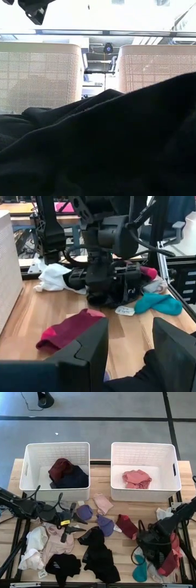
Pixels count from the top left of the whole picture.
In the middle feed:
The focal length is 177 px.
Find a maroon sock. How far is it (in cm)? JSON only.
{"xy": [69, 329], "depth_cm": 39.2}
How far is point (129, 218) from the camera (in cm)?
33.0
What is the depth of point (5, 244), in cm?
42.5
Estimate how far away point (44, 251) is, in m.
0.554
